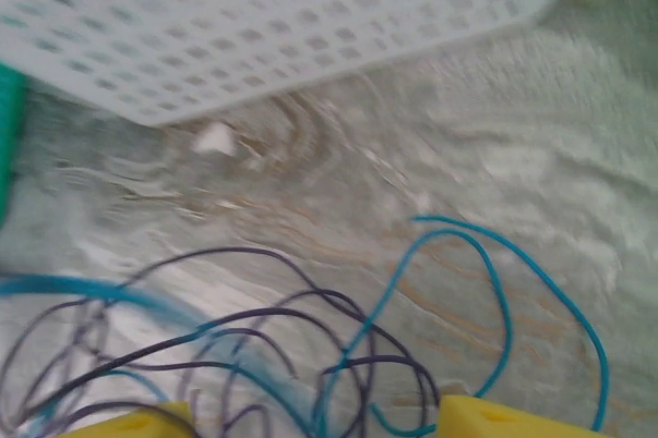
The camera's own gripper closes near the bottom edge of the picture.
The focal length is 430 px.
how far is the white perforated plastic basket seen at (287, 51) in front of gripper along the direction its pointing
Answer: 11.2 cm.
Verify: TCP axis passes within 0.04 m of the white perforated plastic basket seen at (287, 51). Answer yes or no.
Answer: No.
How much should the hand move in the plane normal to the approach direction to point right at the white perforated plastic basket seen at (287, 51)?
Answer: 0.9 cm to the left / 7.4 cm up.
